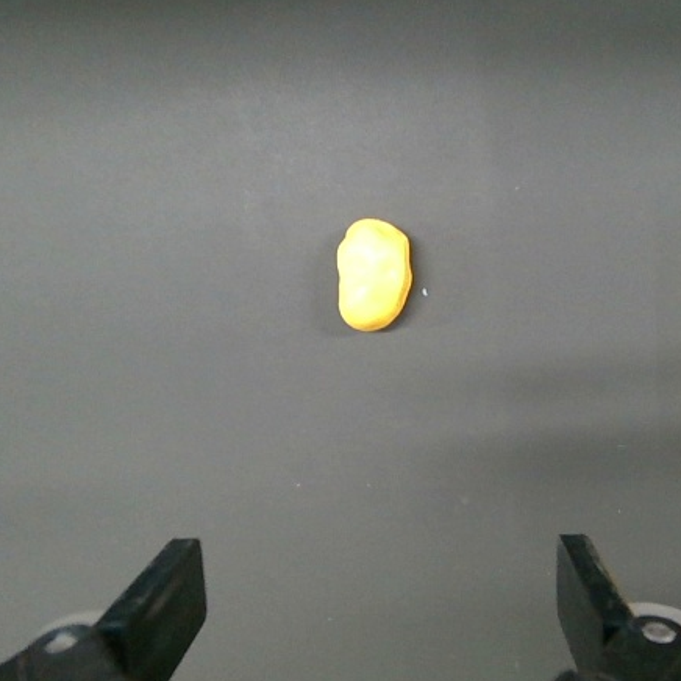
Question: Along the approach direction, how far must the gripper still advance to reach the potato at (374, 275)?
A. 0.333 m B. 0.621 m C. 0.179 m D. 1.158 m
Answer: A.

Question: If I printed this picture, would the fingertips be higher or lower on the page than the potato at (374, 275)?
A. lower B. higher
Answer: A.

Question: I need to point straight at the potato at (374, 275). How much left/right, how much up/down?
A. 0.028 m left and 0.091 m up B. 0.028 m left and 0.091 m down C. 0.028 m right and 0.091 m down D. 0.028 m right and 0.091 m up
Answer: A.

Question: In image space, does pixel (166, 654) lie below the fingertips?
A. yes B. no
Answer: A.

